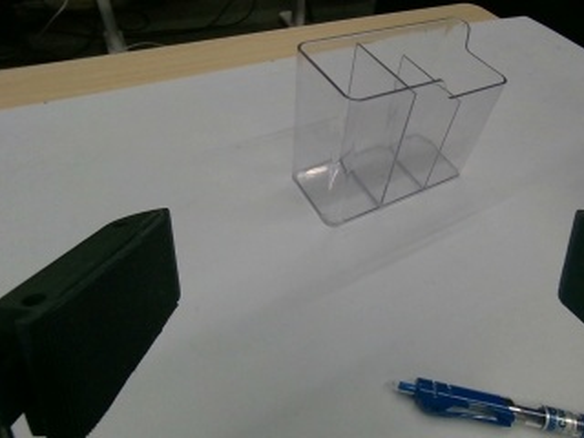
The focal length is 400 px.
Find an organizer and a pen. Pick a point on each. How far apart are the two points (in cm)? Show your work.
Organizer: pixel (395, 137), depth ≈ 23.4 cm
Pen: pixel (511, 417), depth ≈ 19.9 cm
Difference across the image ≈ 15.8 cm
Depth difference = 23.4 − 19.9 = 3.5 cm
Total distance = √(difference across the image² + depth difference²) = √(15.8² + 3.5²) = 16.2 cm
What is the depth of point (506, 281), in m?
0.261
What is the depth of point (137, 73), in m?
0.394
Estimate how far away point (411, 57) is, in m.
0.278
